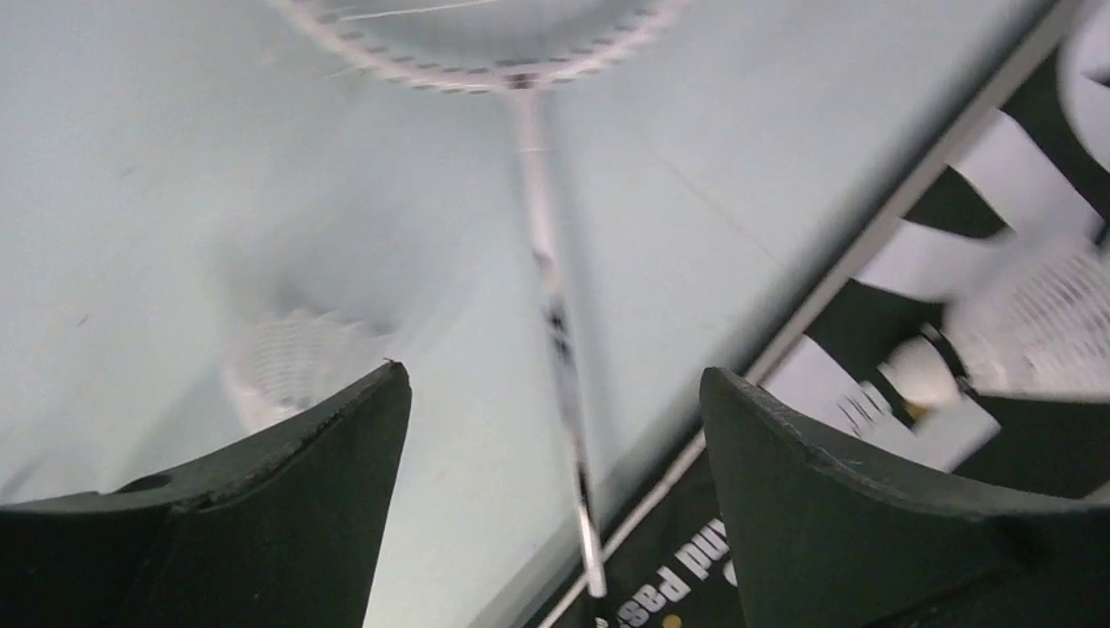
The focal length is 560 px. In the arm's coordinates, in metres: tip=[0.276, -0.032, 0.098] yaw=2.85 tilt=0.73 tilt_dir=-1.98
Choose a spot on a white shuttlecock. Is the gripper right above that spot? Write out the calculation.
White shuttlecock: pixel (303, 353)
Going straight down, the gripper lands at: (531, 324)
Error right in the picture: about -0.095 m
Error up in the picture: about -0.012 m
Picture right, in the arm's axes = (cos(yaw), sin(yaw)) = (cos(2.85), sin(2.85)) = (-0.958, 0.287)
Picture up, in the arm's axes = (-sin(yaw), cos(yaw)) = (-0.287, -0.958)
Move = error right * picture right + error up * picture up = -0.095 * (-0.958, 0.287) + (-0.012) * (-0.287, -0.958) = (0.094, -0.016) m
New position = tip + move = (0.276, -0.032) + (0.094, -0.016) = (0.370, -0.048) m
Distance to move = sqrt(0.094^2 + (-0.016)^2) = 0.095 m
Lined up (within 0.02 m)? 0.095 >= 0.02, so no
